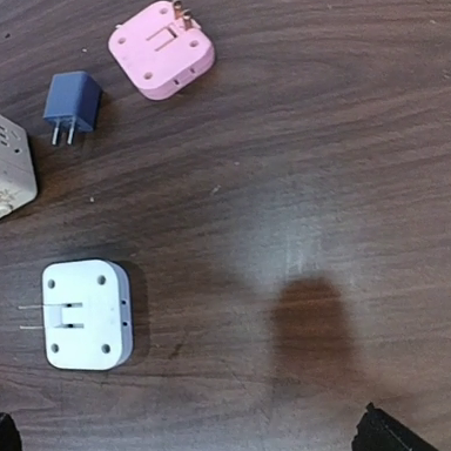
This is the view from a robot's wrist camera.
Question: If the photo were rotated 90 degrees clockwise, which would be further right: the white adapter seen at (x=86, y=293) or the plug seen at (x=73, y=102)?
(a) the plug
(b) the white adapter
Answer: (a)

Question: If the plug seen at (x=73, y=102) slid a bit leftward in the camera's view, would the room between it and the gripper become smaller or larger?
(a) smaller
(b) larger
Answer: (b)

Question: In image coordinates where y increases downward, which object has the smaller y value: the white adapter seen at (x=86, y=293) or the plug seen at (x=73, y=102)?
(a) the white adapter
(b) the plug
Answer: (b)

